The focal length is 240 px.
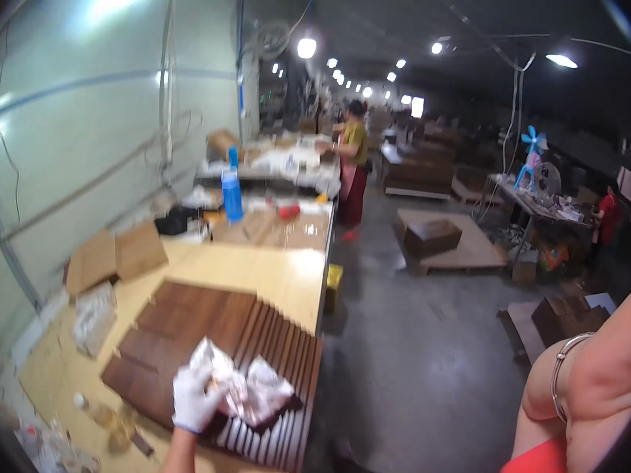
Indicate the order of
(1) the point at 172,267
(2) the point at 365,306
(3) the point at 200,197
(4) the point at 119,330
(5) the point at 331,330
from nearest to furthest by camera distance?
(4) the point at 119,330 < (1) the point at 172,267 < (3) the point at 200,197 < (5) the point at 331,330 < (2) the point at 365,306

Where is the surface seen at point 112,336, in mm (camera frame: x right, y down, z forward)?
(-695, 352, 560)

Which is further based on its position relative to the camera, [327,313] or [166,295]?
[327,313]

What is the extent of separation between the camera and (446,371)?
1.273 metres

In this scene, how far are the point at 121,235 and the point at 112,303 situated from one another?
0.481 m

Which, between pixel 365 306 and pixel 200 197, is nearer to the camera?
pixel 200 197

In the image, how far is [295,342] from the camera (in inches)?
24.53

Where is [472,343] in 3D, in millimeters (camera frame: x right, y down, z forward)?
(1178, 807, 1407)

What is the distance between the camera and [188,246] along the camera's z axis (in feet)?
3.527

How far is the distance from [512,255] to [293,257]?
248.7 centimetres

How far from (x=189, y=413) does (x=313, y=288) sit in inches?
24.87

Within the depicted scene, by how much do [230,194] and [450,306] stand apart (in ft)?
6.103

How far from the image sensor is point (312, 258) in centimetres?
104.7

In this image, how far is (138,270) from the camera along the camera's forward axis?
870 millimetres

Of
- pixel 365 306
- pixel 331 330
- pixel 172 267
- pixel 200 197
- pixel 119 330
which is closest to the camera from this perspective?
pixel 119 330

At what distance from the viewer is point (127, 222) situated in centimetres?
110.8

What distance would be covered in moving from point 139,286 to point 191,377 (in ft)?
2.240

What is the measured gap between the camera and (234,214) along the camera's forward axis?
4.274 feet

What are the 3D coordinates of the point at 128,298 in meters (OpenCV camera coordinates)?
(-0.762, 0.261, 0.752)

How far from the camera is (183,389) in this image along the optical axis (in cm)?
33.1

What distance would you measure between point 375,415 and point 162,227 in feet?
5.181

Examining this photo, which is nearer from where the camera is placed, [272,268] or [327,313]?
[272,268]

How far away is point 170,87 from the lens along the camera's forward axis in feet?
4.469
